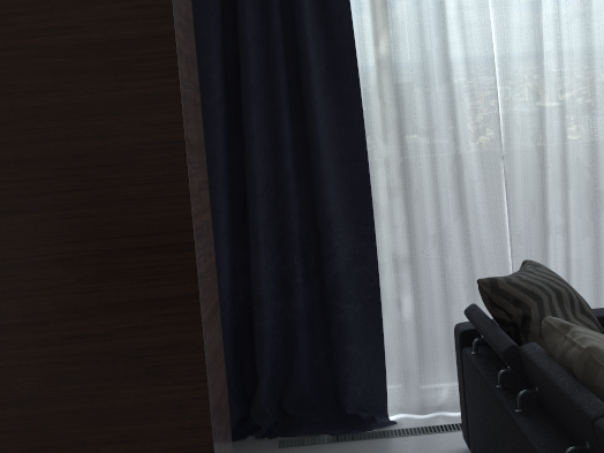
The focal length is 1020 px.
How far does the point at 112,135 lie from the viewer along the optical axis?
9.12ft

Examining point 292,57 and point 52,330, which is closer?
point 52,330

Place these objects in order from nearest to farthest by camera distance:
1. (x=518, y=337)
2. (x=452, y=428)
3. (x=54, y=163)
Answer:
(x=54, y=163), (x=518, y=337), (x=452, y=428)

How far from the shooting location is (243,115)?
437cm

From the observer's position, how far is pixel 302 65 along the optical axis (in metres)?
4.36

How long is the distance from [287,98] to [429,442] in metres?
1.56

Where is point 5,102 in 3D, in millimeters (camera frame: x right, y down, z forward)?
(-800, -338, 2779)

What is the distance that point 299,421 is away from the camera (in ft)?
14.8

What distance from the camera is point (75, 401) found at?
9.31 ft

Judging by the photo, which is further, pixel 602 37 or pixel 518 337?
pixel 602 37

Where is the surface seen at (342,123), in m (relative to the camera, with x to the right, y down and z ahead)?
(0.18, -0.45, 4.41)

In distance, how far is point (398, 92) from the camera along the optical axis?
4403 millimetres

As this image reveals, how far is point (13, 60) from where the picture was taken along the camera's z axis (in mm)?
2770

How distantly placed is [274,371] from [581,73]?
1.88 meters

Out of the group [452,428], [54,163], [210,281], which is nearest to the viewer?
[54,163]

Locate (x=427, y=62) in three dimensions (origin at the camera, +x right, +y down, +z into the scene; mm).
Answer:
(550, -719, 4424)

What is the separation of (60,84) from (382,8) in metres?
2.00

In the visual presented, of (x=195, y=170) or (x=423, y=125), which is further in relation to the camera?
(x=423, y=125)

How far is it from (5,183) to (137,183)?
1.17ft

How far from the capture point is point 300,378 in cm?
448

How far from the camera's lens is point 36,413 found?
9.33 feet

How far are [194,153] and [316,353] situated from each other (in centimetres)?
180

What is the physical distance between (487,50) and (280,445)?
6.31ft
